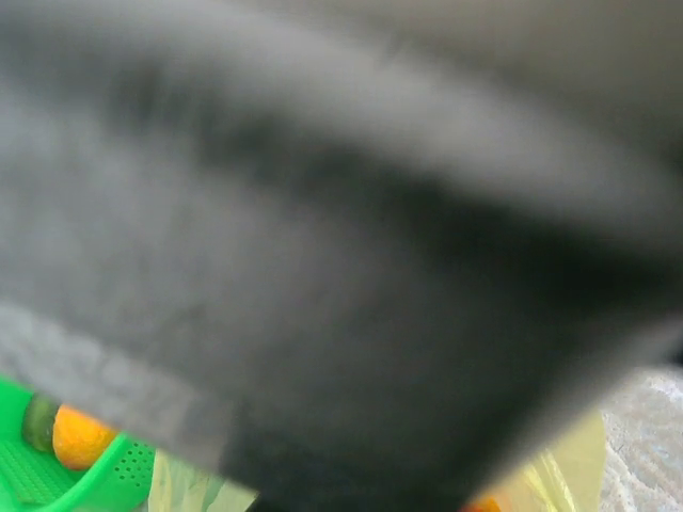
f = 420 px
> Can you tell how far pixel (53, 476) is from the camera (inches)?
15.6 inches
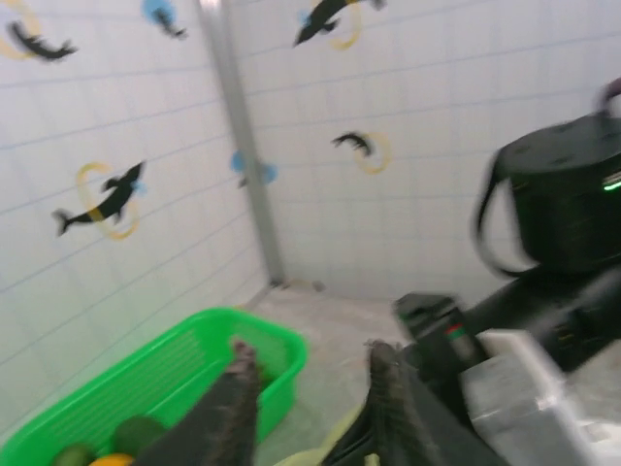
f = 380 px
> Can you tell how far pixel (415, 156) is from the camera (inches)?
28.3 inches
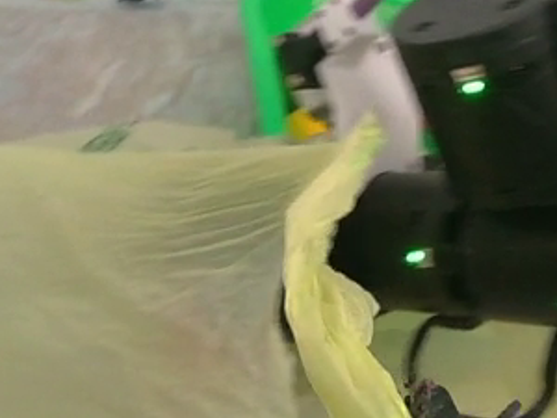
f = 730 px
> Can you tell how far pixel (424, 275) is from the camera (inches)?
10.2 inches
